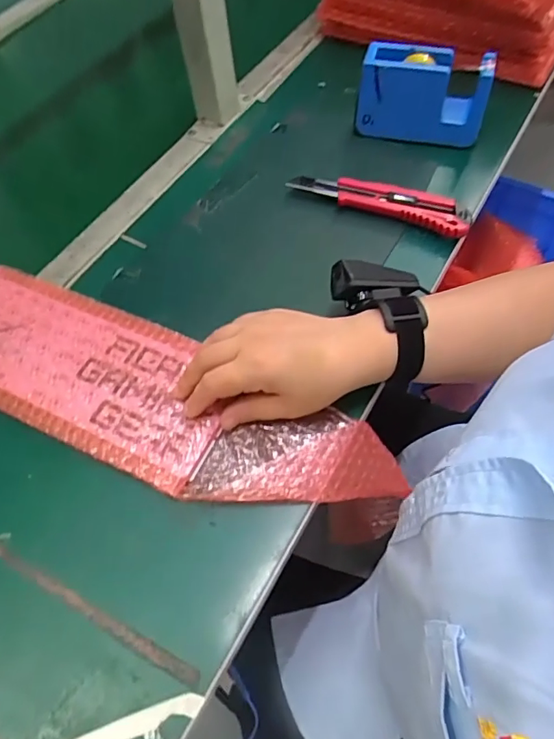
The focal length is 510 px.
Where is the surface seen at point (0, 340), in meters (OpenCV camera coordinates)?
(-0.243, -0.025, 0.450)

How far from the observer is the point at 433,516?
28.6 centimetres

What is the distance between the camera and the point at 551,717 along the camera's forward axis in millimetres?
177

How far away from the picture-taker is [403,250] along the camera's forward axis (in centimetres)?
48.6

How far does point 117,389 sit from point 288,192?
0.894 feet

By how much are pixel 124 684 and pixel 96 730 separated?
1.04 inches

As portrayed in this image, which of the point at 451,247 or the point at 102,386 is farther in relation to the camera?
the point at 451,247

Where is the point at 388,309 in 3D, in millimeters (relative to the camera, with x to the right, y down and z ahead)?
(82, -44, 373)

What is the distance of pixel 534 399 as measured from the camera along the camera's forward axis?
11.07 inches

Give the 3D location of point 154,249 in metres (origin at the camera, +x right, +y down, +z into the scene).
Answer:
(-0.122, -0.120, 0.509)

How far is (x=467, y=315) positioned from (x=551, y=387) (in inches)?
4.66

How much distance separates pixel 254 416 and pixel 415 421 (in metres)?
0.320

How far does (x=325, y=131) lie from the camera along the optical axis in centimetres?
58.4

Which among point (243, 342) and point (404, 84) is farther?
point (404, 84)

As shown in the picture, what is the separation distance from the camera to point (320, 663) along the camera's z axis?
481mm

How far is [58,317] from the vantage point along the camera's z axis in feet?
1.513

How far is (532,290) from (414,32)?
42.1cm

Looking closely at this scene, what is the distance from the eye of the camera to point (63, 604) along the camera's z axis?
0.344 meters

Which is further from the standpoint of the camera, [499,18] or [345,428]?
[499,18]

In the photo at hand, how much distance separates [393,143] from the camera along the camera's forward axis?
1.863 ft

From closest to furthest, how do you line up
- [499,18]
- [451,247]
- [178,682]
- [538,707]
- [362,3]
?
[538,707] → [178,682] → [451,247] → [499,18] → [362,3]

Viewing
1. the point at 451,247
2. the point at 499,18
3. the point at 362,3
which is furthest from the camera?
the point at 362,3

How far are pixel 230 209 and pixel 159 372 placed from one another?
0.705 ft
